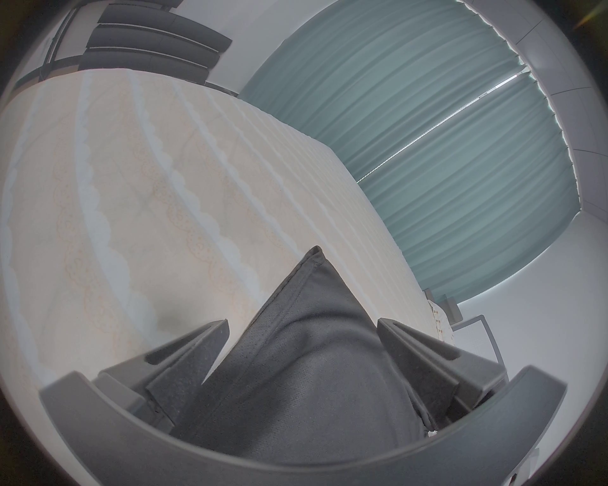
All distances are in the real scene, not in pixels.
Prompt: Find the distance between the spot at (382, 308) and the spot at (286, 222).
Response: 10.8 inches

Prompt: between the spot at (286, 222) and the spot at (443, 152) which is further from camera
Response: The spot at (443, 152)

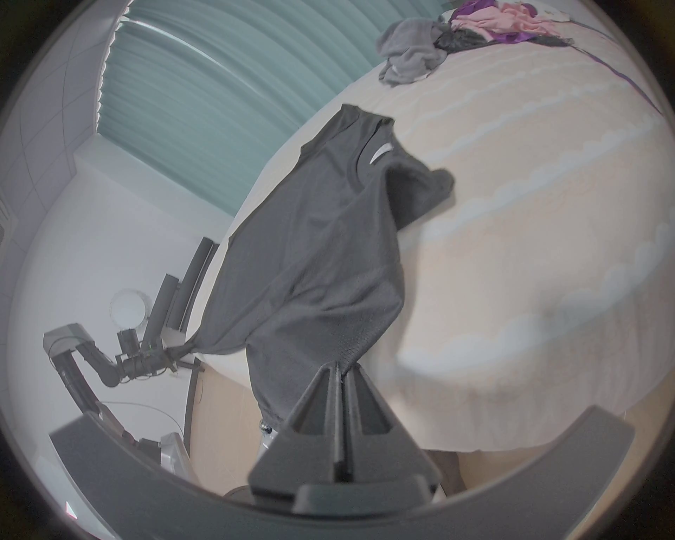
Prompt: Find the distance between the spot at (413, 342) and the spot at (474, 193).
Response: 4.1 inches

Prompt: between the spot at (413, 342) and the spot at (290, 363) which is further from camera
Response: The spot at (290, 363)

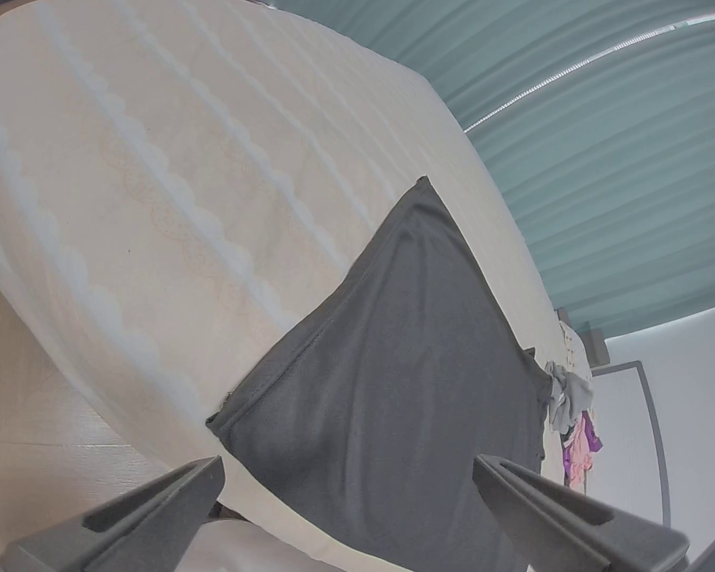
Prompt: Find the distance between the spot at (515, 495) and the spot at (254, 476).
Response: 4.9 inches

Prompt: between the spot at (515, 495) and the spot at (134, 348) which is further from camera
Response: The spot at (134, 348)

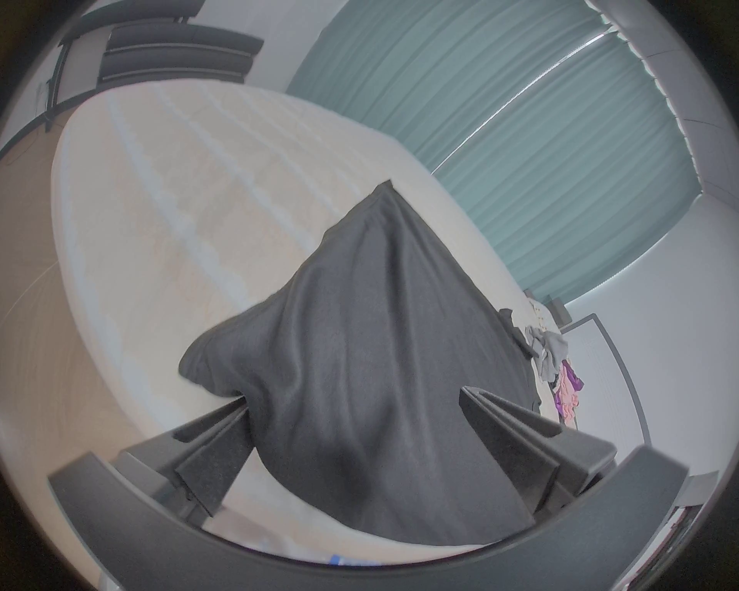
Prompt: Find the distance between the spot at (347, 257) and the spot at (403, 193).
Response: 12.3 inches

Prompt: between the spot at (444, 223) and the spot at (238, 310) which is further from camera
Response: The spot at (444, 223)

